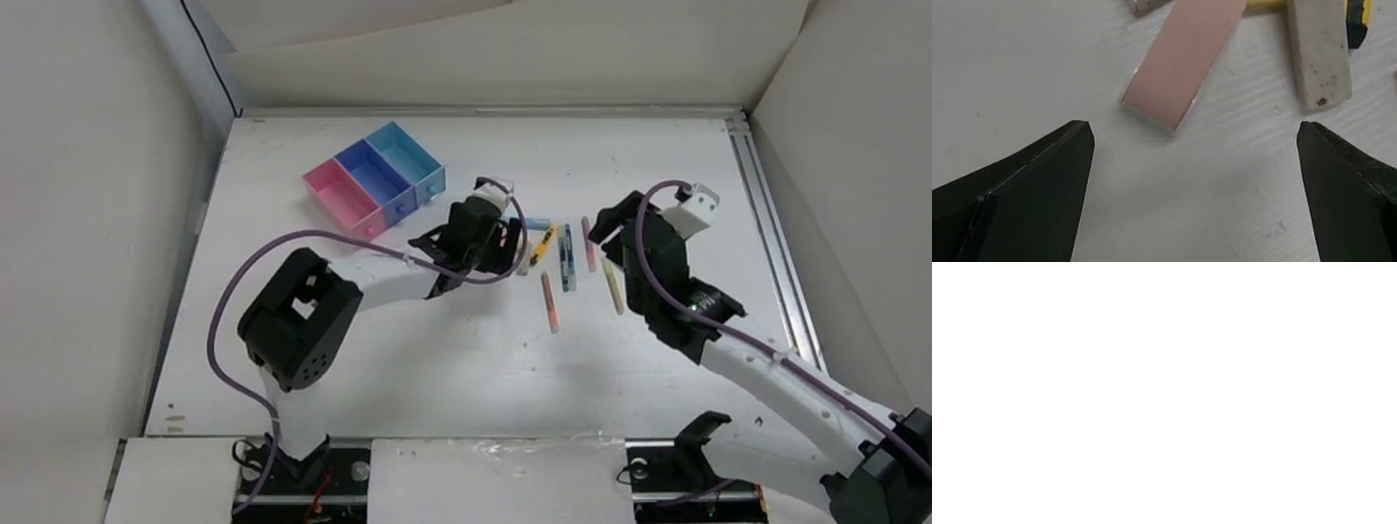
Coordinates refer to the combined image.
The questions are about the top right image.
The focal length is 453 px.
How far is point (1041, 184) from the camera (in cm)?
10.6
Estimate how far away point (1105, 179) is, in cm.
19.0
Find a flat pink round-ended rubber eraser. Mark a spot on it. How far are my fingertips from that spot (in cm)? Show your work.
Where the fingertips would meet: pixel (1192, 131), depth ≈ 14.9 cm
Flat pink round-ended rubber eraser: pixel (1186, 45), depth ≈ 16.3 cm
Forward = object depth − fingertip depth = 16.3 − 14.9 = 1.4 cm
Right of the fingertips ≈ -0.3 cm
Down from the fingertips ≈ -2.9 cm
Total distance = √(forward² + right² + down²) = √(1.4² + (-0.3)² + (-2.9)²) = 3.2 cm
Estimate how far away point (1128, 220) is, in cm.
19.1
